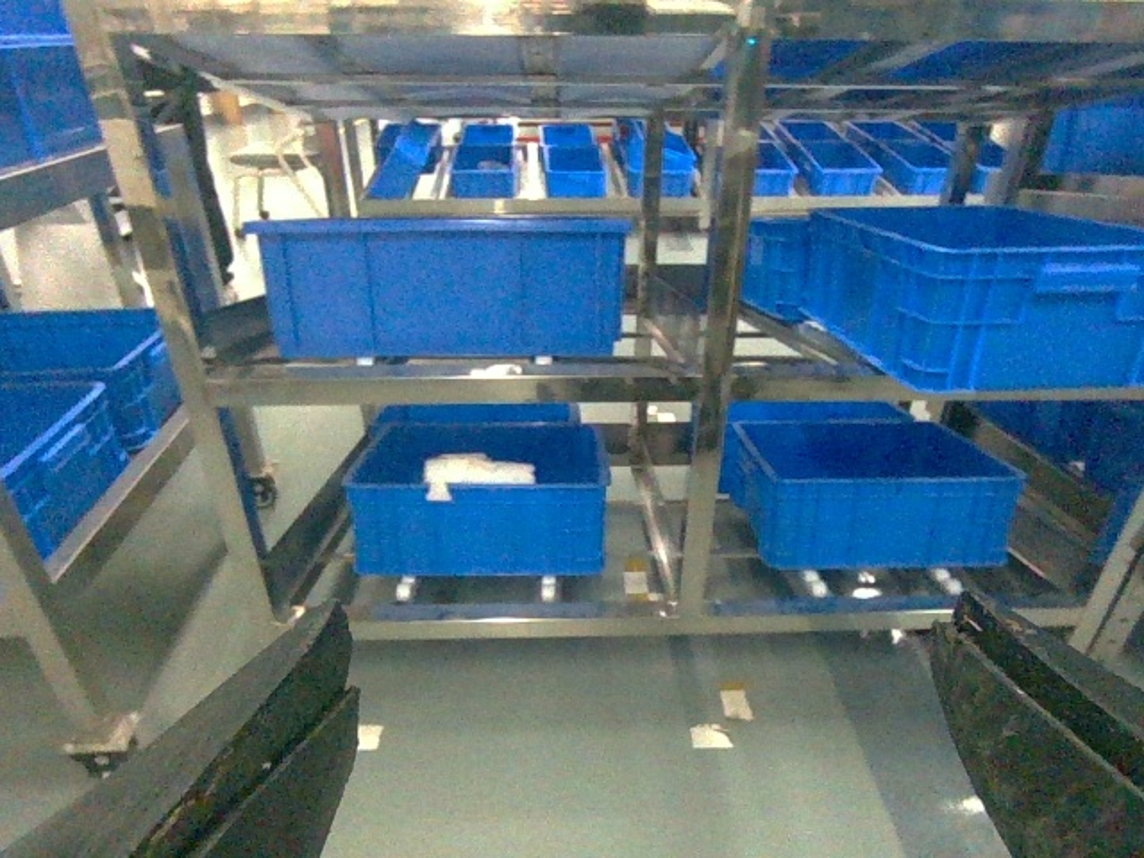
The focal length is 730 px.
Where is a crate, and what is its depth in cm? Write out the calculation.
Position in the image: (542, 528)
Endpoints: (349, 499), (605, 499)
Apparent size = 605 - 349 = 256 px
True size ≈ 40.2 cm
Distance from the camera = focal length * true size / apparent size = 730 * 40.2 / 256 = 114.6 cm
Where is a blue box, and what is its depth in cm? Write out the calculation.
Position in the image: (360, 286)
Endpoints: (268, 289), (623, 285)
Apparent size = sqrt((623 - 268)^2 + (289 - 285)^2) = 355 px
True size ≈ 45.0 cm
Distance from the camera = focal length * true size / apparent size = 730 * 45.0 / 355 = 92.5 cm
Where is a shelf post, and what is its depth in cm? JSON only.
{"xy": [748, 43], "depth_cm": 74.5}
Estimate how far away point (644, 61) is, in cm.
86.4
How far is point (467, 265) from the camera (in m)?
0.897
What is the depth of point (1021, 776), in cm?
8.5
